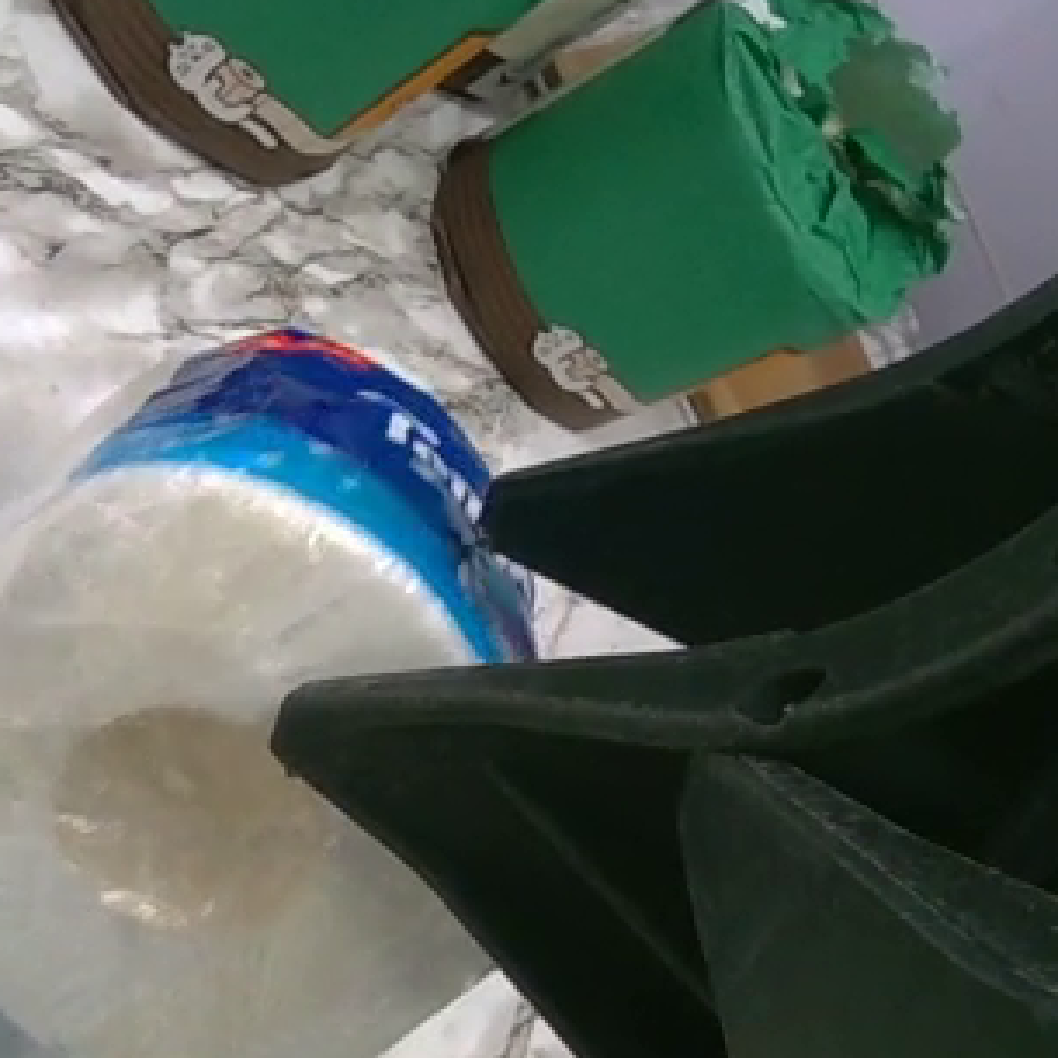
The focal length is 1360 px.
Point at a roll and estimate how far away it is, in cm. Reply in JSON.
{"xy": [102, 848], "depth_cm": 20.9}
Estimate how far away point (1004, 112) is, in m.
0.783
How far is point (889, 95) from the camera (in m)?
0.433
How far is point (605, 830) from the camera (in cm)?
16.3
